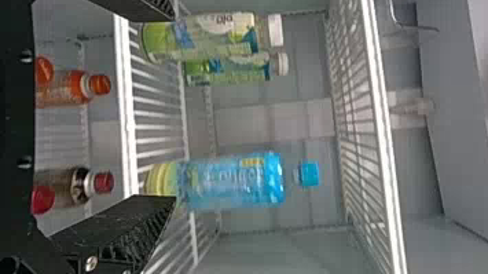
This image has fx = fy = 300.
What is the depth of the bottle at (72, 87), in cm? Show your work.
Actual span ≈ 6.0 cm
Endpoints: (71, 71), (74, 105)
Span in pixels = √((74 − 71)² + (105 − 71)²) = 34 px
Distance = focal length × actual span ÷ span in pixels = 300 × 6.0 ÷ 34 = 52.9 cm
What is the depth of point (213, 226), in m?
0.661
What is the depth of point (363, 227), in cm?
49.8
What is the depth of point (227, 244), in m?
0.613
